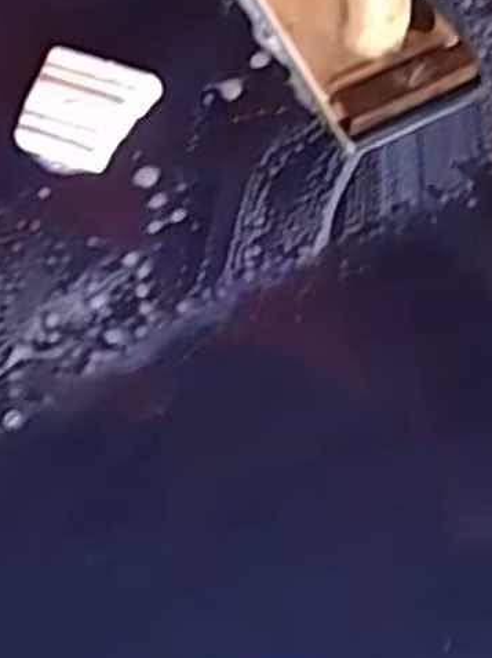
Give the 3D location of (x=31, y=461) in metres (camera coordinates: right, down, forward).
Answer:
(-0.089, 0.053, 0.434)

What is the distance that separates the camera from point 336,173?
0.472 m

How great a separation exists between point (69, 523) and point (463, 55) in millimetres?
278

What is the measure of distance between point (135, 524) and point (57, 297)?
102 millimetres

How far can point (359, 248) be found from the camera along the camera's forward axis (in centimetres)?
46.7

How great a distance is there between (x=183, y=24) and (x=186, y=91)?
3.9 cm

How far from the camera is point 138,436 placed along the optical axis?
44.2 centimetres

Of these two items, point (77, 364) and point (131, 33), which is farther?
point (131, 33)

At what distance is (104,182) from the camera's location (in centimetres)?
45.8

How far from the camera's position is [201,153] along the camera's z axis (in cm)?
46.7

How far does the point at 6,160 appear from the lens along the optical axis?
0.457 metres

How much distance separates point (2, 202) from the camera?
0.453 metres

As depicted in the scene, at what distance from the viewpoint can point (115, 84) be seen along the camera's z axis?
0.455 metres

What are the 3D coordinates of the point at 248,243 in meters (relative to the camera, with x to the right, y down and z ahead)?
(0.001, -0.040, 0.460)

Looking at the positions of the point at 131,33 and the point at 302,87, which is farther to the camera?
the point at 131,33

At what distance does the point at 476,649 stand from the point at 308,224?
0.203 m

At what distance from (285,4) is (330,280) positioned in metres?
0.138

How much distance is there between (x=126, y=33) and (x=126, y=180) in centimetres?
12.4

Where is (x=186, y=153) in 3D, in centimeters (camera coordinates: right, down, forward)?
(-2.8, -8.3, 46.6)

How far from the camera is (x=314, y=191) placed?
1.538ft
